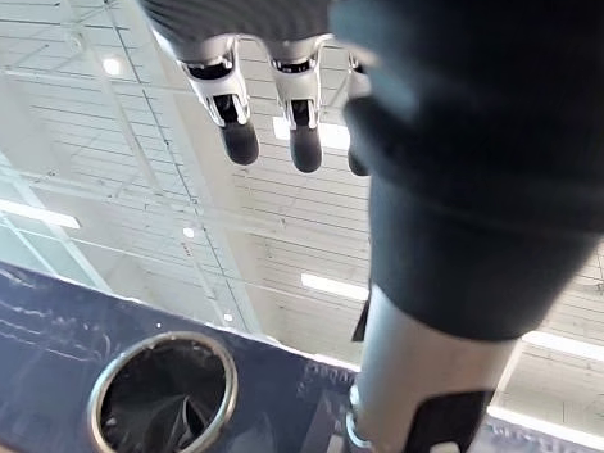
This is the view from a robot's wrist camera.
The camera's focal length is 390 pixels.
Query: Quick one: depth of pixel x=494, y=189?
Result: approximately 4.7 cm
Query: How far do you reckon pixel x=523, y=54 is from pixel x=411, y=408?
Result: approximately 6.6 cm
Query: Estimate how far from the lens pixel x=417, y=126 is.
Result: approximately 4.9 cm
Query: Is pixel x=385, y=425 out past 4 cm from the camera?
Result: yes
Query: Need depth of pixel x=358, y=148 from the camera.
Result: approximately 5.7 cm
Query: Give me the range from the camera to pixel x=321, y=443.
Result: approximately 11.7 cm
